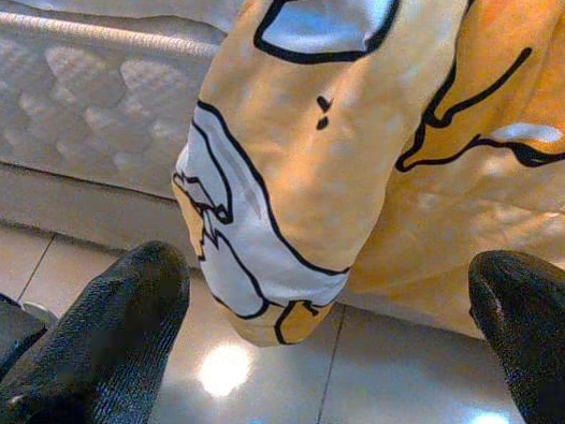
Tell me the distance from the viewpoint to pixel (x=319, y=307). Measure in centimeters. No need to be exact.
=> Depth: 34 centimeters.
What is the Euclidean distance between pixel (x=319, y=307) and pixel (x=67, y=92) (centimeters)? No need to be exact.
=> 28 centimeters
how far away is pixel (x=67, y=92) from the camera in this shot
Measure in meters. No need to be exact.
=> Depth: 0.38 meters.
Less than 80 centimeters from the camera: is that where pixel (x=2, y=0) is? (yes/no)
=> yes
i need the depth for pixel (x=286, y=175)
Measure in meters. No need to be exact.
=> That's 0.26 meters.
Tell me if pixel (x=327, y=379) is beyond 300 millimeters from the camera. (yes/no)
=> yes
